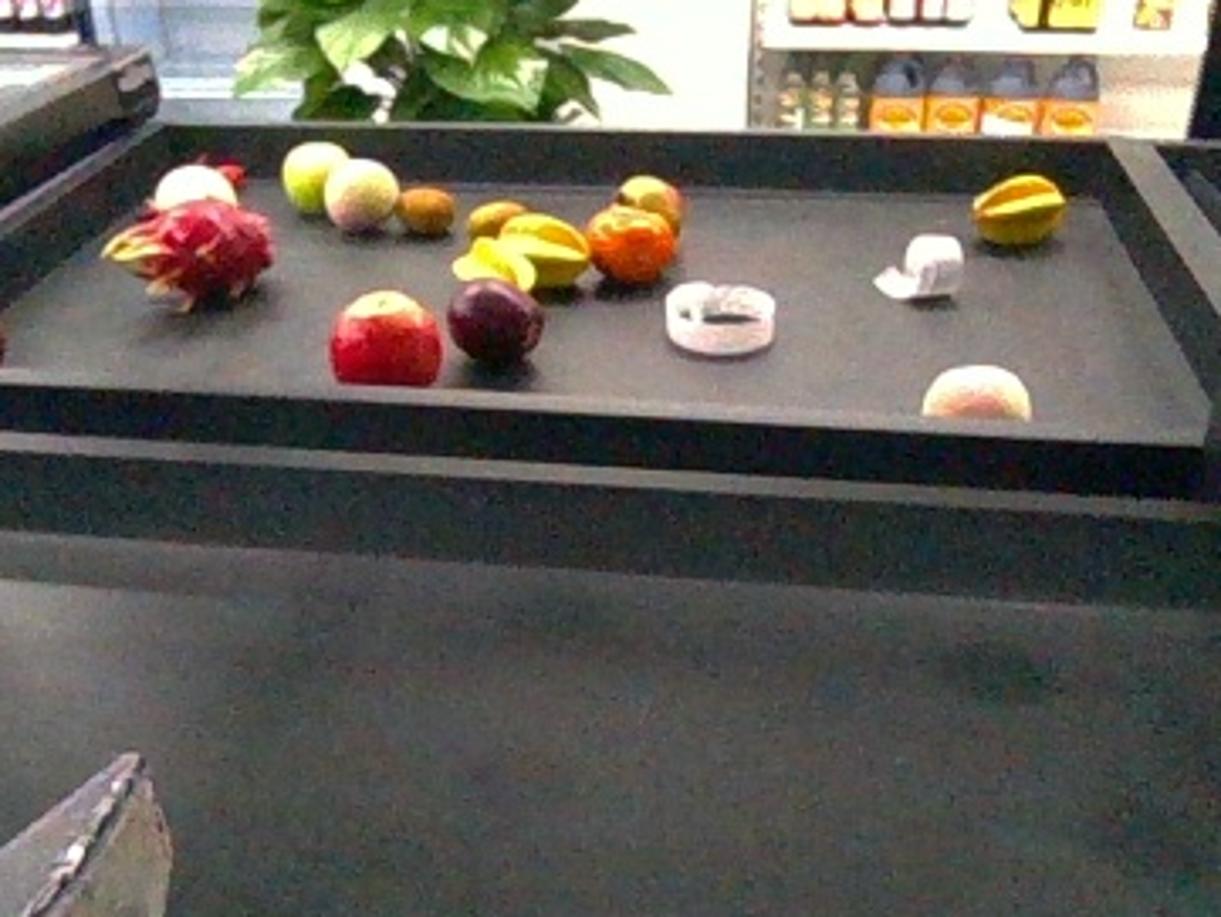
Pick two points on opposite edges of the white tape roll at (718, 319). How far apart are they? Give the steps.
True span ≈ 9.3 cm
Edge pixels: (669, 315), (773, 326)
Span in the image = sqrt((773 - 669)^2 + (326 - 315)^2) = 105 px
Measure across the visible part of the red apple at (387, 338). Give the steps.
True span ≈ 8.7 cm
Edge pixels: (333, 338), (441, 338)
Span in the image = 441 - 333 = 108 px
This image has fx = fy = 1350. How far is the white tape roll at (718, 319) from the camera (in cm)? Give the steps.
Distance from the camera = focal length * true span / span in the image = 1350 * 9.3 / 105 = 119.6 cm
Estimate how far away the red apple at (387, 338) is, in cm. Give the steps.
Distance from the camera = focal length * true span / span in the image = 1350 * 8.7 / 108 = 108.7 cm
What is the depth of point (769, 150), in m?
1.54
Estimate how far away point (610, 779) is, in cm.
72.6
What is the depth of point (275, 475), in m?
0.90
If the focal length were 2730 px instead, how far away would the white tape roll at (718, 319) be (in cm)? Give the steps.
Distance from the camera = focal length * true span / span in the image = 2730 * 9.3 / 105 = 241.8 cm
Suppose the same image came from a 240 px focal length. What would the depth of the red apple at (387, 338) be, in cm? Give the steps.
Distance from the camera = focal length * true span / span in the image = 240 * 8.7 / 108 = 19.3 cm
